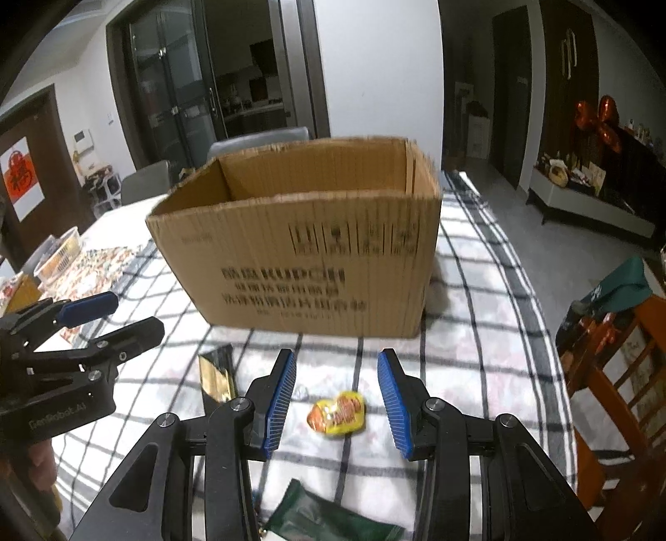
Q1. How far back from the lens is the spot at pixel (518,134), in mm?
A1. roughly 1815 mm

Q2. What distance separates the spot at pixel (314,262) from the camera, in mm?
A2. roughly 179 mm

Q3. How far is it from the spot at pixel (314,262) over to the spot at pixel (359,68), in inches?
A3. roughly 50.2 in

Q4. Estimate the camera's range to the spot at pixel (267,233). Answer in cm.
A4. roughly 16.5 cm

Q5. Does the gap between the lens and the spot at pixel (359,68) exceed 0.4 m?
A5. yes

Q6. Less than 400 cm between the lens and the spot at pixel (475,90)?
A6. yes

